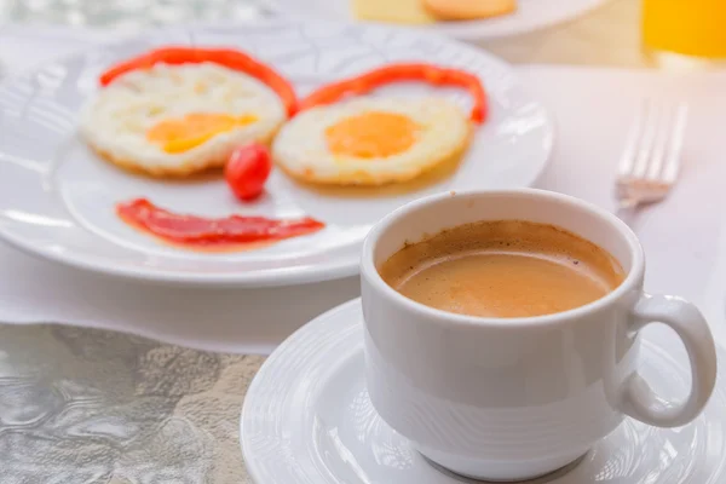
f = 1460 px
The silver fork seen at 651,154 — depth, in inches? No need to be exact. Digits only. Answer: 24
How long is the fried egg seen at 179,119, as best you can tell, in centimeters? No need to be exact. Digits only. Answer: 9
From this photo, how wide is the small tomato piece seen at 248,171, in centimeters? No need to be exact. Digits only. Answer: 2
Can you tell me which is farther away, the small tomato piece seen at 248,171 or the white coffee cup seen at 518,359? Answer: small tomato piece
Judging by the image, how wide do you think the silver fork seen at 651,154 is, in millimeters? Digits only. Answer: 24
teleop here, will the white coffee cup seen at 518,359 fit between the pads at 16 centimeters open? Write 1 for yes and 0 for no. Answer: 1
